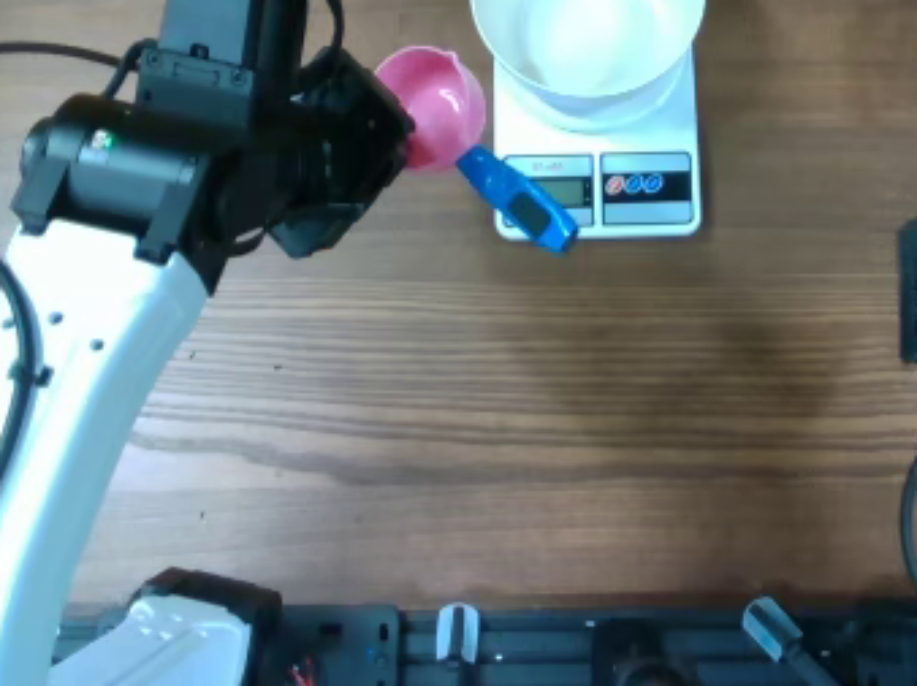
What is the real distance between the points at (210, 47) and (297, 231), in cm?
15.6
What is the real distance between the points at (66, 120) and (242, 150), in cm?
6.8
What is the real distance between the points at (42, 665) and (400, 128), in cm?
30.1
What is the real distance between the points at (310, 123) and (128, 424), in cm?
18.8
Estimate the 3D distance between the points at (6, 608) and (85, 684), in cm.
15.7
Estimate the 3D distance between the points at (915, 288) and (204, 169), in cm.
40.5
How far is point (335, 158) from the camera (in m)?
0.620
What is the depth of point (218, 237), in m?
0.502
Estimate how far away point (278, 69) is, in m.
0.555
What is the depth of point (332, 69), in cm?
64.5
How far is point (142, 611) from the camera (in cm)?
65.1
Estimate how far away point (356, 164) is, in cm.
64.1
